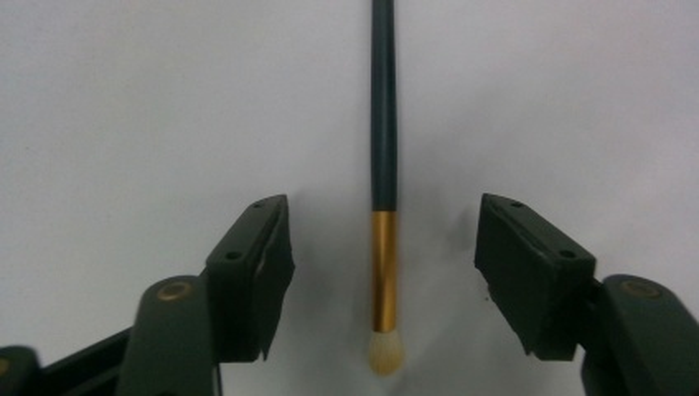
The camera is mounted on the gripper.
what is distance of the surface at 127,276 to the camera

approximately 0.110 metres

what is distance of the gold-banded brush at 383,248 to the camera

approximately 0.108 metres

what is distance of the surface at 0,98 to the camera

approximately 0.108 metres

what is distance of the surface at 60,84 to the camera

approximately 0.109 metres

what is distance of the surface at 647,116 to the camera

approximately 0.115 metres

